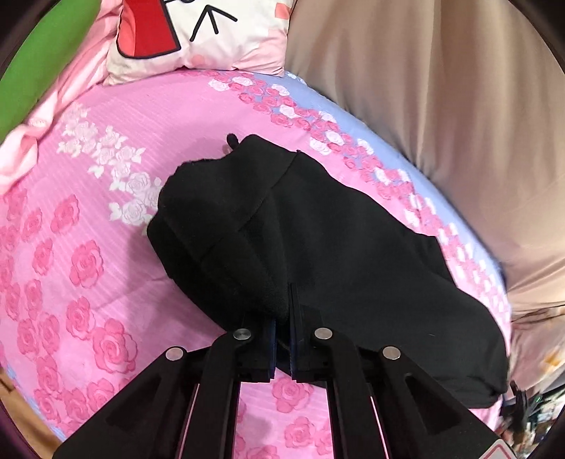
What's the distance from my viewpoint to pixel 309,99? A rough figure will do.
The camera is 37 centimetres from pixel 309,99.

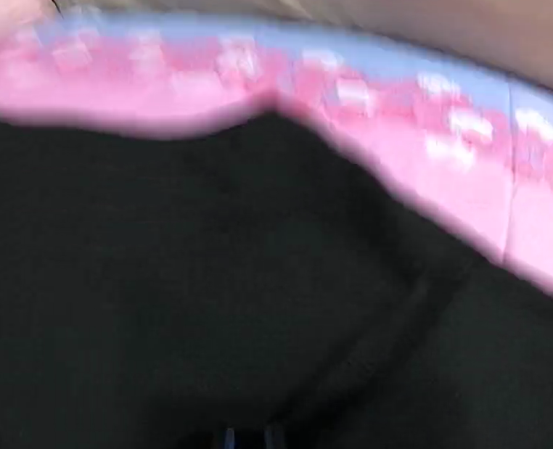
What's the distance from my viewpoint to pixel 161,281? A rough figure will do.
The camera is 16 centimetres from pixel 161,281.

